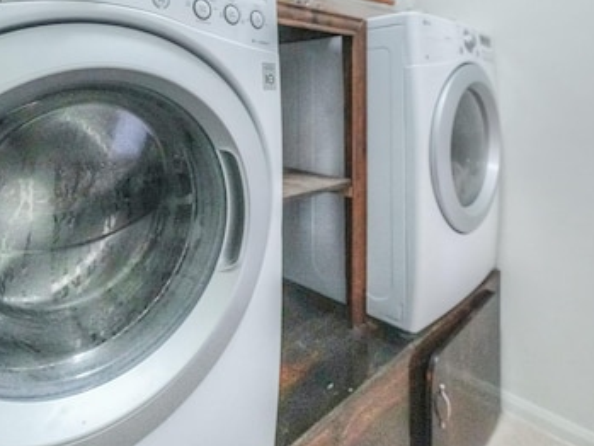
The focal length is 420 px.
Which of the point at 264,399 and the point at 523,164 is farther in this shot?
the point at 523,164

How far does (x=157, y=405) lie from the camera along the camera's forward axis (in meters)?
0.60

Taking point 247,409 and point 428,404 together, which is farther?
point 428,404

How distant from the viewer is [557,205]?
54.1 inches

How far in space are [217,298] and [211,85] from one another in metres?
0.32

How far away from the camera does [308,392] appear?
97cm

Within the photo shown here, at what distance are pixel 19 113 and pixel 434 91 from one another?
92 centimetres

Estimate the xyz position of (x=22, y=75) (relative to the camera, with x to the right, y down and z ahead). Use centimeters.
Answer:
(-28, -16, 43)

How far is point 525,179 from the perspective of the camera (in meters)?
1.42

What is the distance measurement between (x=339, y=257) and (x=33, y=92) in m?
0.96

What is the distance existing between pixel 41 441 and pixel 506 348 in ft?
4.97

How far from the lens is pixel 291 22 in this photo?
867 mm

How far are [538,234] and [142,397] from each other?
1344 mm

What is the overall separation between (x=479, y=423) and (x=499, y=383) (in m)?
0.26

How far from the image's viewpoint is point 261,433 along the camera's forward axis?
0.76 metres

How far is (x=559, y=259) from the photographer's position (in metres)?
1.40

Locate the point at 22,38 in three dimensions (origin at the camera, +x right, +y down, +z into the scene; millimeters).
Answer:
(-287, -196, 425)

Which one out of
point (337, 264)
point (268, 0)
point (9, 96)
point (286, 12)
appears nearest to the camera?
point (9, 96)

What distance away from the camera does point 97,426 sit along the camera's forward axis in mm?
551

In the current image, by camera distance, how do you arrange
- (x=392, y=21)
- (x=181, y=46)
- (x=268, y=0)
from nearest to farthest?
1. (x=181, y=46)
2. (x=268, y=0)
3. (x=392, y=21)

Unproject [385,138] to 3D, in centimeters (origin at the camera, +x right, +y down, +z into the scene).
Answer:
(24, -23, 110)

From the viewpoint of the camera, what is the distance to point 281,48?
4.24 ft
